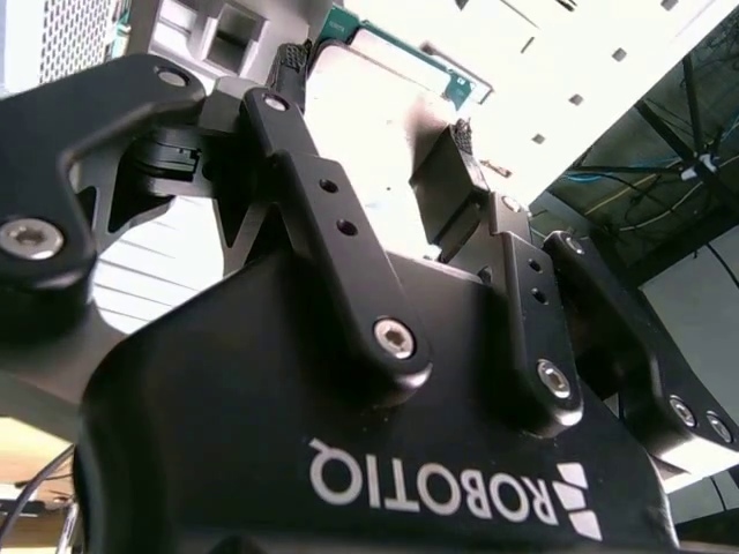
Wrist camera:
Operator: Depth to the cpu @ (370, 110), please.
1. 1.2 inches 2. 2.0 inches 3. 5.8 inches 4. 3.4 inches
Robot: 3.
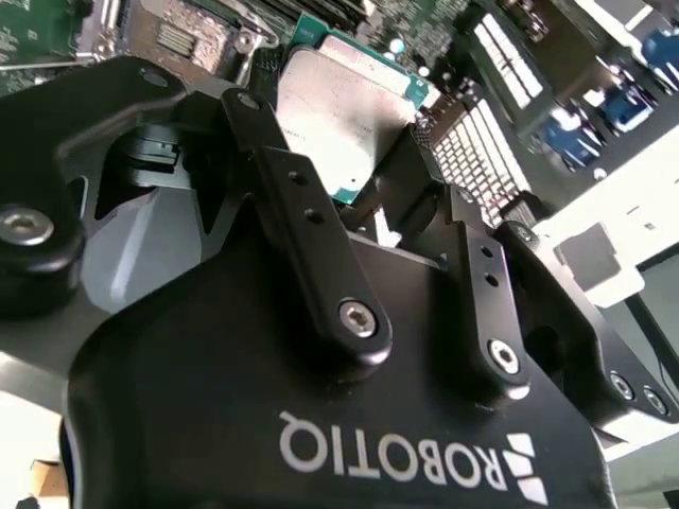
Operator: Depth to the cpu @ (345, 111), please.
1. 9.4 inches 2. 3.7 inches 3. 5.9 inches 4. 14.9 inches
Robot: 3.
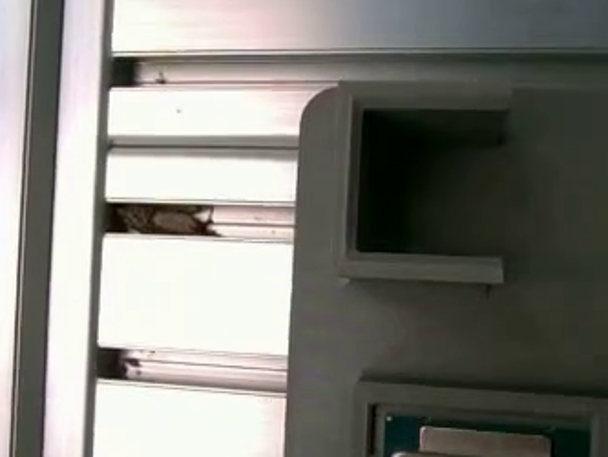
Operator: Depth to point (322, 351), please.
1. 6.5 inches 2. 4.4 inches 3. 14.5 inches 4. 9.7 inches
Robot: 1.
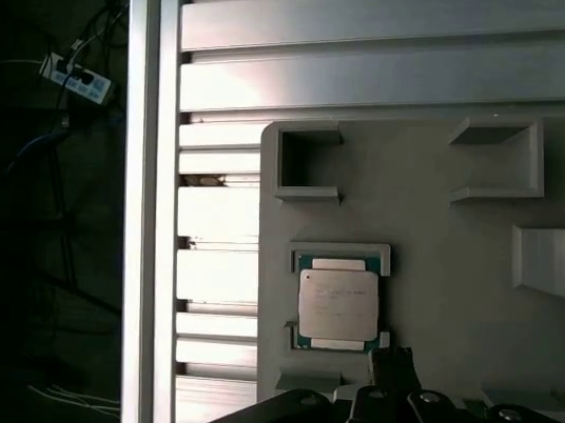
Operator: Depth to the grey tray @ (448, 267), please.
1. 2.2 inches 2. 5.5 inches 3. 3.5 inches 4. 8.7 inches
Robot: 4.
